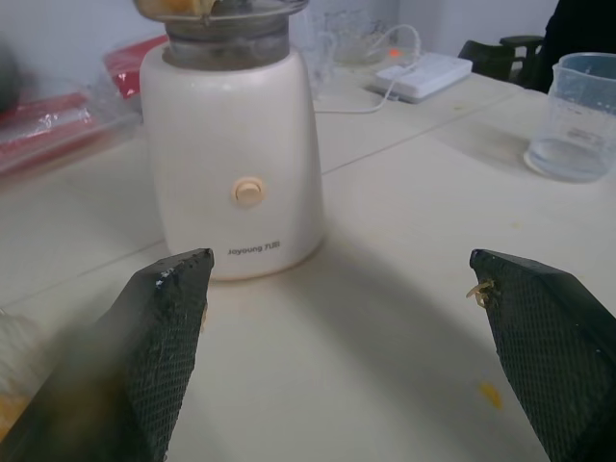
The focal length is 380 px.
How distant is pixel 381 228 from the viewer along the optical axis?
33.8 cm

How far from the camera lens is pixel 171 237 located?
274 millimetres

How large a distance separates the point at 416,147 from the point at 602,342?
16.60 inches

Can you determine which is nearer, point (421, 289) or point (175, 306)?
point (175, 306)

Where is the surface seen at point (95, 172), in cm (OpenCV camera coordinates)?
(-23.5, -6.8, 41.3)

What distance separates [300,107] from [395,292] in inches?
5.89

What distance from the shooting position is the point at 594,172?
393 mm

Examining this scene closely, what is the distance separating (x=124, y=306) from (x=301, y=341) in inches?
7.54

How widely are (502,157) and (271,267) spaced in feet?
1.062

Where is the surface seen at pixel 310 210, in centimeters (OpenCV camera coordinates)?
(0.3, -1.8, 28.3)

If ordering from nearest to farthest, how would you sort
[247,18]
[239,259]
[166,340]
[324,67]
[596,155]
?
1. [166,340]
2. [247,18]
3. [239,259]
4. [596,155]
5. [324,67]

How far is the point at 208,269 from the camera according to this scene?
9.4 centimetres

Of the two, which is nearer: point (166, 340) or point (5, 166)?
point (166, 340)

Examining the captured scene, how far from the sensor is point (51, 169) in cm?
41.5

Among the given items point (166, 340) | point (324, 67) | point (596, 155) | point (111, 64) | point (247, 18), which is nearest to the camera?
point (166, 340)

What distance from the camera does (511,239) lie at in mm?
330

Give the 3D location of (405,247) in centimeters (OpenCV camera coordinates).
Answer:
(8.4, 1.2, 32.0)

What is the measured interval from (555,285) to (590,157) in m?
0.409

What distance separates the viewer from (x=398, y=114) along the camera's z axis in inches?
20.64

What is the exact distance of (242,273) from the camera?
0.278 m

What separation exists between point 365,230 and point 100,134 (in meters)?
0.338

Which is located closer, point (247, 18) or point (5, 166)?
point (247, 18)

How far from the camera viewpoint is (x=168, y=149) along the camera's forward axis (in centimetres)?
23.3
